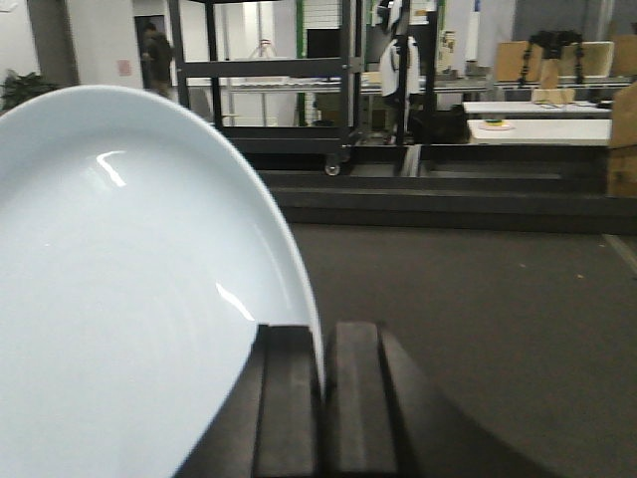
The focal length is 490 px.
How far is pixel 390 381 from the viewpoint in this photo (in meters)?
0.086

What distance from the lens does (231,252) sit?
163 millimetres

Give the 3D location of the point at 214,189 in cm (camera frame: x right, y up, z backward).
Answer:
(-3.5, 1.1, -16.5)

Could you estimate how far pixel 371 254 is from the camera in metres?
1.005

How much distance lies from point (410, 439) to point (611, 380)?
0.652 m

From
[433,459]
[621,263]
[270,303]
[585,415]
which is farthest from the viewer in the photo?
[621,263]

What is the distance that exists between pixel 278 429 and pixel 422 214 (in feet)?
3.517

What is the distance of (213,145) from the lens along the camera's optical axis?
15.7cm

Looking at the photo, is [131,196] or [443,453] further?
[131,196]

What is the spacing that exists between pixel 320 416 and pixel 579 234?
1.095 metres

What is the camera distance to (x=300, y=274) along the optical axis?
5.68 inches

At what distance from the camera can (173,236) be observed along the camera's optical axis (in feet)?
0.560

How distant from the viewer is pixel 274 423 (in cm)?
7.9

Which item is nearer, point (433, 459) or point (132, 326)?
point (433, 459)

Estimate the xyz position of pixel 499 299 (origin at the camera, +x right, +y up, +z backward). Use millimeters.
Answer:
(291, -124, -804)

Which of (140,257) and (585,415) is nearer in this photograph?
(140,257)

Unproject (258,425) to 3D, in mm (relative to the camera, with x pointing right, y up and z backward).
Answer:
(-9, -32, -78)

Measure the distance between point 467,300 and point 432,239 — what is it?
0.270 m

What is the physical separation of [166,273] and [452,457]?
12.4cm

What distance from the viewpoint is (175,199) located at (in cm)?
17.2

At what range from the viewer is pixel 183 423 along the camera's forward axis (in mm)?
160

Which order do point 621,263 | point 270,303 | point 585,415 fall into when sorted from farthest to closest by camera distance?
point 621,263, point 585,415, point 270,303

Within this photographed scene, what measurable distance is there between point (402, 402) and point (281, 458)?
0.021 metres
